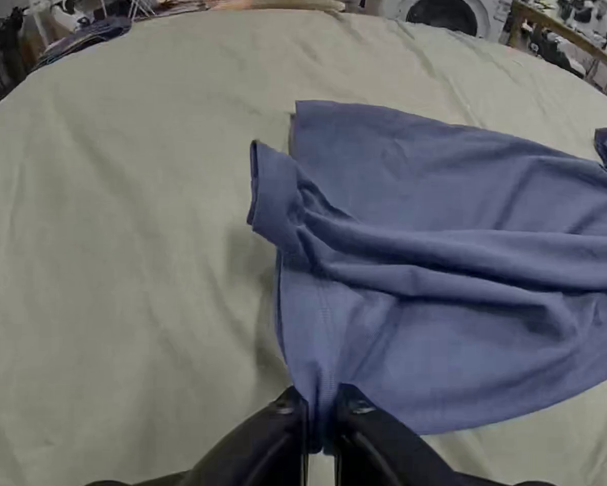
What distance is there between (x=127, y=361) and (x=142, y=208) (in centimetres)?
11.1

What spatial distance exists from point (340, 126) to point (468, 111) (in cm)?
19.2

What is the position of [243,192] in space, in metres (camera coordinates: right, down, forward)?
(-0.043, -0.036, 0.204)

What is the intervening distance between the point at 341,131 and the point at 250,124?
0.083 metres

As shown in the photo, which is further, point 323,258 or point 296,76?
point 296,76

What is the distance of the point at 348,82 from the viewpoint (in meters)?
0.316

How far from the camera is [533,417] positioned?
126 mm

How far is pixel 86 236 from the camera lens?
18.1 cm

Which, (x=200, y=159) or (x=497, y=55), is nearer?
(x=200, y=159)

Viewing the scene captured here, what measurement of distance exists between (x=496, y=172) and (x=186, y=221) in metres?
0.266

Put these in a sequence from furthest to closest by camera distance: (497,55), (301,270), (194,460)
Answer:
(497,55) > (301,270) > (194,460)

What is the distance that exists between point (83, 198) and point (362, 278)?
0.763ft

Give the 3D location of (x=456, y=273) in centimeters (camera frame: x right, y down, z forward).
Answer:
(10.1, 1.9, 17.5)

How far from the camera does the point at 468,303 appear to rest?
167mm

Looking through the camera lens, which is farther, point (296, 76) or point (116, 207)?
point (296, 76)

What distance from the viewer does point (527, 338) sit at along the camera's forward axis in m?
0.154

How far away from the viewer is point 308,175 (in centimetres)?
21.0

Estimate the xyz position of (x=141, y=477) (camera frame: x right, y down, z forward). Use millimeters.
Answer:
(-87, 120, 104)

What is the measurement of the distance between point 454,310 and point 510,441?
0.094 metres

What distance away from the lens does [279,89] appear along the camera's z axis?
29.6 centimetres

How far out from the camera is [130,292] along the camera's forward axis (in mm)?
160

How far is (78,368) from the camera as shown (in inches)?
5.15

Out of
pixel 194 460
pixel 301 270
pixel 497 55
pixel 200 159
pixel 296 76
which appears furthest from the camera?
pixel 497 55
